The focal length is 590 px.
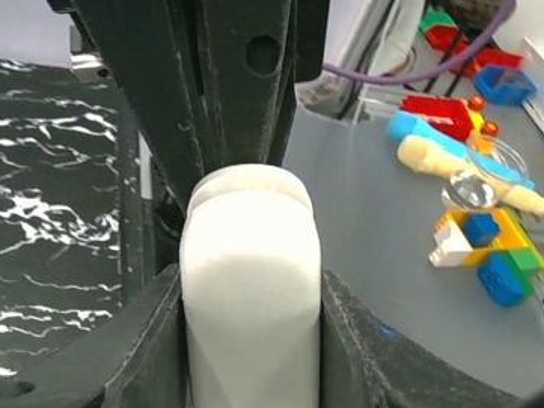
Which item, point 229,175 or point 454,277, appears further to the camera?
point 454,277

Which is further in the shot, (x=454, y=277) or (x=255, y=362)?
(x=454, y=277)

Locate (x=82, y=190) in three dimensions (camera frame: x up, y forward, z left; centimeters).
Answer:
(1.5, 63.6, 20.6)

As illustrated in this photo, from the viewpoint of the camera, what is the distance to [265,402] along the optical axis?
12.4 centimetres

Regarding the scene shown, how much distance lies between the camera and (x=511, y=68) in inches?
107.99

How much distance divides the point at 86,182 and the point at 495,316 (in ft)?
1.640

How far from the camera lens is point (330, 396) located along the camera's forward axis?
0.108 m

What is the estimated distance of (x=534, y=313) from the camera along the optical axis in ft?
2.412

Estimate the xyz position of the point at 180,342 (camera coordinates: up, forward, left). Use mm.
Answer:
(-30, 129, 20)

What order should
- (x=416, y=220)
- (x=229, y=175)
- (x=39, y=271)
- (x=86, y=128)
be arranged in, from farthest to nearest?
(x=416, y=220) → (x=86, y=128) → (x=39, y=271) → (x=229, y=175)

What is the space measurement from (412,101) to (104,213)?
0.522m

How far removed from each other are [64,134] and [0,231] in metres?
0.158

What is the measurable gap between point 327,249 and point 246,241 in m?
0.585

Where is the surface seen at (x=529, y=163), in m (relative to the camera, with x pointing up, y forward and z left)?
(0.168, 2.465, -1.069)

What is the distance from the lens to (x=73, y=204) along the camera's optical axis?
61.9cm

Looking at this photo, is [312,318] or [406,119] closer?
[312,318]

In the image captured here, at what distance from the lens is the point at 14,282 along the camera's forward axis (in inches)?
21.15

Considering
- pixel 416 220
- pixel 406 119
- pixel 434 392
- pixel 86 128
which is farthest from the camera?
pixel 406 119

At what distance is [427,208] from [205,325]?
2.359 ft

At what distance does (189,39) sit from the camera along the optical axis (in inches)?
5.10

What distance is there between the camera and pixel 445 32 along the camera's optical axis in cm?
246.0

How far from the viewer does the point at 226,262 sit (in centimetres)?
11.3

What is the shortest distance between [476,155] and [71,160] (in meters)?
0.547
